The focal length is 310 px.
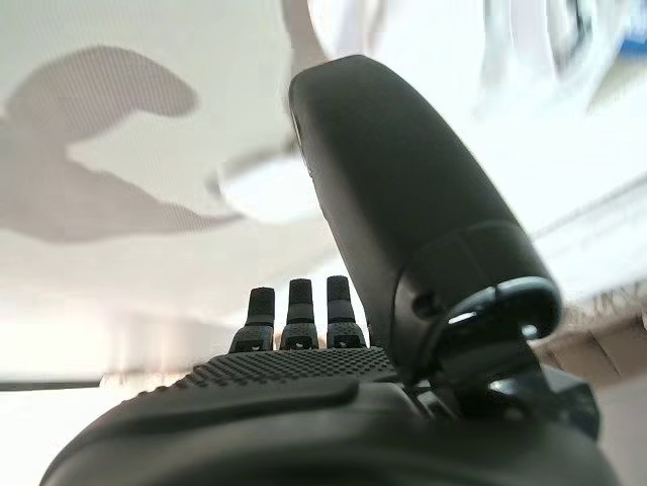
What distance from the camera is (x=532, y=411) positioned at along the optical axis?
0.048 meters

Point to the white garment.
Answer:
(566, 41)
